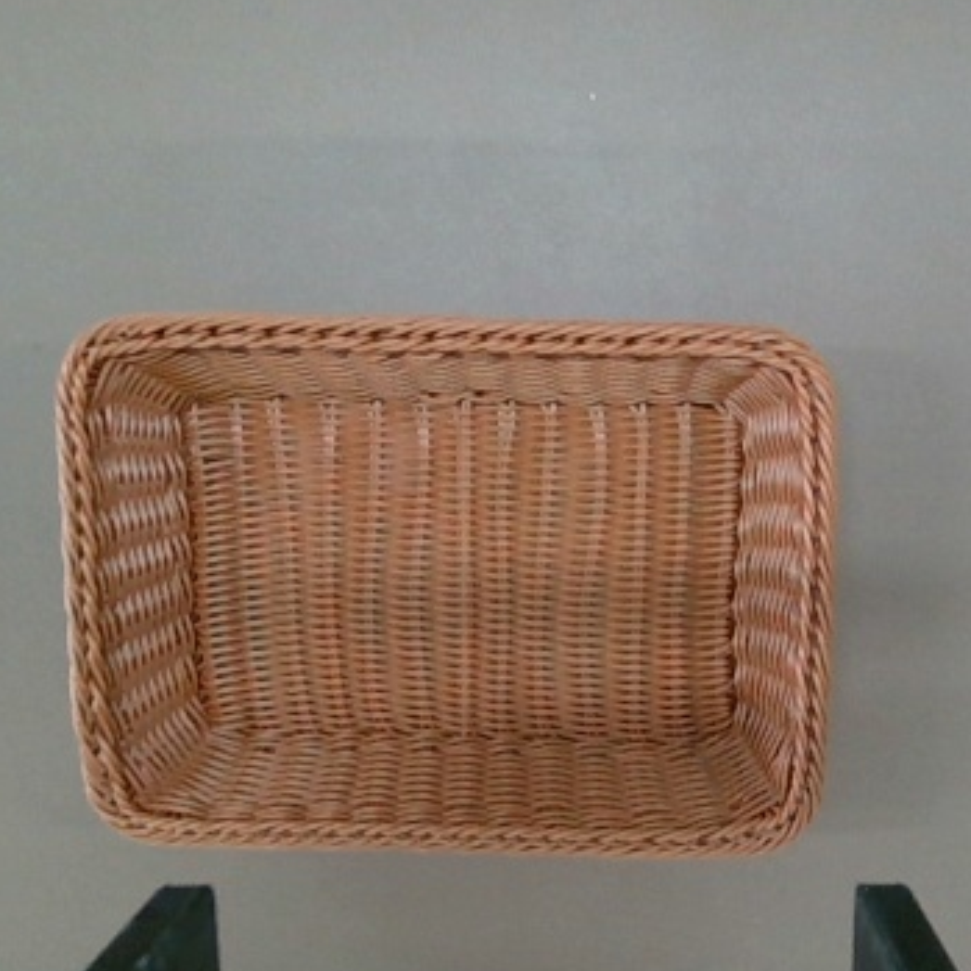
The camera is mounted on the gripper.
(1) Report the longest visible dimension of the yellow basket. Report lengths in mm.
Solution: 336 mm
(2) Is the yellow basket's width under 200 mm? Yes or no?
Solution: no
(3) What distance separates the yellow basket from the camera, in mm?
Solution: 535 mm
